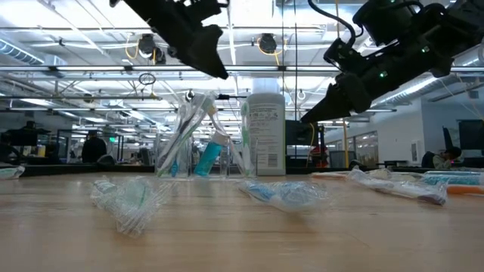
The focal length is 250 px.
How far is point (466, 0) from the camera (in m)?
0.355
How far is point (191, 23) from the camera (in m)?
0.404
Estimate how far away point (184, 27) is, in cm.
39.6
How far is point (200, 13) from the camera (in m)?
0.401
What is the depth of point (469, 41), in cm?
34.8
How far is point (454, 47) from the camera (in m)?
0.351
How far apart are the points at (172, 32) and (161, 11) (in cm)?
3.3
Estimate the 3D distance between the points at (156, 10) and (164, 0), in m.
0.021
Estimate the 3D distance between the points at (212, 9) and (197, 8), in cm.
2.6
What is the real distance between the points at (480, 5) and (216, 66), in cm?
40.8
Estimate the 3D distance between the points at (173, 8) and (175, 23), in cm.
2.2
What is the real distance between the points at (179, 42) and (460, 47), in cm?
41.5
